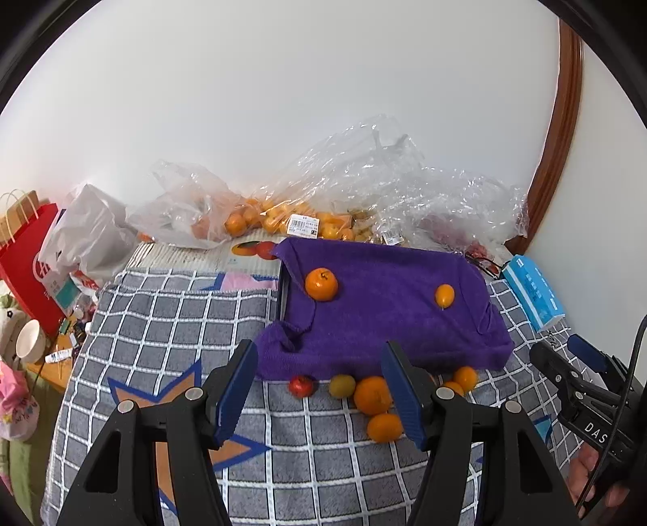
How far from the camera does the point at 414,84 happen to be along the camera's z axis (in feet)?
1.096

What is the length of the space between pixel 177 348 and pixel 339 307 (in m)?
0.215

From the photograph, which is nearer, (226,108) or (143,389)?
(143,389)

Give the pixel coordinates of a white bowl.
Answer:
(30,340)

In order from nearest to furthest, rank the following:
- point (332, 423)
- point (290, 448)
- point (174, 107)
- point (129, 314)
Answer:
point (290, 448) < point (332, 423) < point (129, 314) < point (174, 107)

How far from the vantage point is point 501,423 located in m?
0.055

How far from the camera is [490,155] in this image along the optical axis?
16.94 inches

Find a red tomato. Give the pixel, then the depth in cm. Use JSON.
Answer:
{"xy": [301, 385], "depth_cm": 23.0}

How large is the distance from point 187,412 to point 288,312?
245 millimetres

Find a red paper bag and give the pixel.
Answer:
(28, 259)

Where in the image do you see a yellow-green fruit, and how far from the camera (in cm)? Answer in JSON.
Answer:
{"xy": [342, 385], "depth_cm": 23.3}

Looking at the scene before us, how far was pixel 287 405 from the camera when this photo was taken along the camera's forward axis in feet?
0.756

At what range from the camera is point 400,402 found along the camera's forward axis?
0.273 ft

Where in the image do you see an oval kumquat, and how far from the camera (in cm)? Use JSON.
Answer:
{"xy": [444, 295], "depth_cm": 33.8}

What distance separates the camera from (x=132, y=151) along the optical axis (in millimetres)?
360

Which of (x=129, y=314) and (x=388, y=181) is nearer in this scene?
(x=129, y=314)

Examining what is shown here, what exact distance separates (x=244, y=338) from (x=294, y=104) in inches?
15.47

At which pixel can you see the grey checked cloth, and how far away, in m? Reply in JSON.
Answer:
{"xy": [170, 324], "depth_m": 0.277}

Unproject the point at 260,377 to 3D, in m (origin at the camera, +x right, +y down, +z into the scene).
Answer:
(-0.061, 0.100, 0.240)

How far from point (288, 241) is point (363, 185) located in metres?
0.174

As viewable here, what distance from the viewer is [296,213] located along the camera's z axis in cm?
42.7

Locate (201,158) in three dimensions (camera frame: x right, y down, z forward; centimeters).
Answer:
(-23.3, -24.1, 40.9)

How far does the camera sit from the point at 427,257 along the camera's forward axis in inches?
15.73
